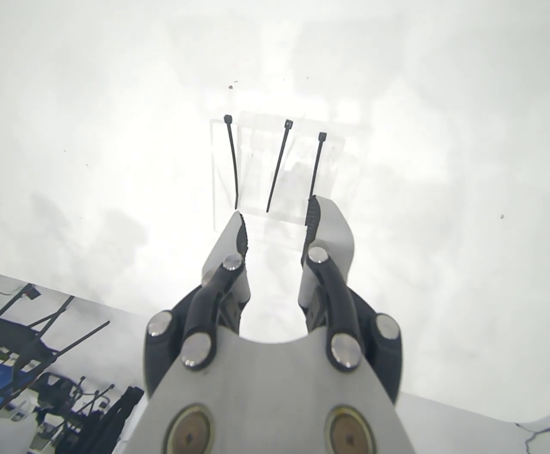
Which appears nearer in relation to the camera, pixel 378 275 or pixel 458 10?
pixel 458 10

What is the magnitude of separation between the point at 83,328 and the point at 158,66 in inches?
125.70

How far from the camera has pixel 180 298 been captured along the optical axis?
30.8 cm

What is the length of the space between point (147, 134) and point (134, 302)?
30.6 cm

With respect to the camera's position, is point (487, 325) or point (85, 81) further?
point (487, 325)

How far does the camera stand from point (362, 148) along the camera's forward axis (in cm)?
16.0

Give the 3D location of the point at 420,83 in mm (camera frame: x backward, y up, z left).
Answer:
(-134, 90, -92)

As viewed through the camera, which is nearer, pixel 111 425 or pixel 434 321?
pixel 434 321

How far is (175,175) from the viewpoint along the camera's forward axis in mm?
206

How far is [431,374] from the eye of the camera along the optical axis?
263 mm

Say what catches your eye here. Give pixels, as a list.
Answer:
- clear plastic stand (223, 214)

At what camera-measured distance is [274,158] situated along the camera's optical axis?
6.97 inches

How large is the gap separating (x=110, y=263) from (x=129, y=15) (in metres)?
0.317

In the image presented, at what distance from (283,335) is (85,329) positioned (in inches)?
120.44

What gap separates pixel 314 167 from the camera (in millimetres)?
171

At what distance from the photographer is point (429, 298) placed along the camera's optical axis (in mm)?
213

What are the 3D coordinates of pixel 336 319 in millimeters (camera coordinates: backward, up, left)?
(-63, -35, -15)

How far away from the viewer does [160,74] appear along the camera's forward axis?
16.2 cm
